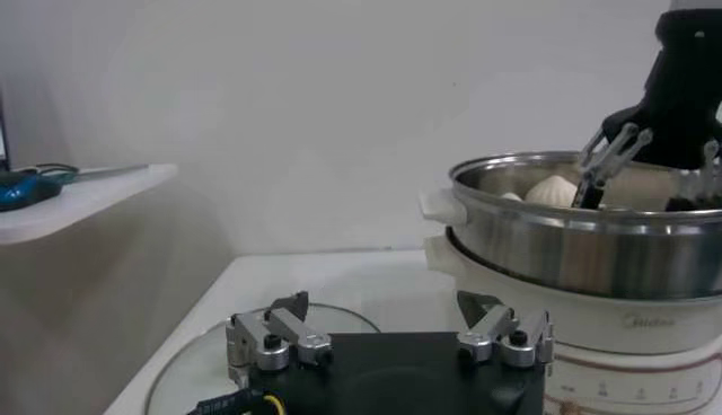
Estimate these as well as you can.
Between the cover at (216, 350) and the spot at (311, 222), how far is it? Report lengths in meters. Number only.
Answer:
0.332
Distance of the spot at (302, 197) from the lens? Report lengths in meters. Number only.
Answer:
0.750
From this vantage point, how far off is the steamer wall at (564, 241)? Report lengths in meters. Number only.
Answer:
0.297
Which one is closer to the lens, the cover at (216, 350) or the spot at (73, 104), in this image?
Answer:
cover at (216, 350)
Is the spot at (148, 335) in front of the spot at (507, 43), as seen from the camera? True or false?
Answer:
false
